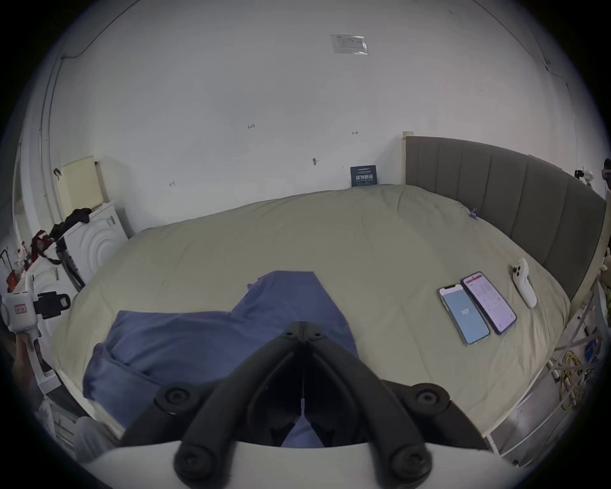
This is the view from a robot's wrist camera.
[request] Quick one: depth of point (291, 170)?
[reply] 1021 mm
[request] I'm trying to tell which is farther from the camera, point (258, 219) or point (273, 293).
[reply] Point (258, 219)
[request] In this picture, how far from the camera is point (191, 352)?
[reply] 247 mm
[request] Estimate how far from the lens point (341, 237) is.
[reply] 538 mm
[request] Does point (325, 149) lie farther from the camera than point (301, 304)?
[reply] Yes
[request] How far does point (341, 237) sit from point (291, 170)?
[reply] 668 mm
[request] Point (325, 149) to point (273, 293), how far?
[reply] 920 mm
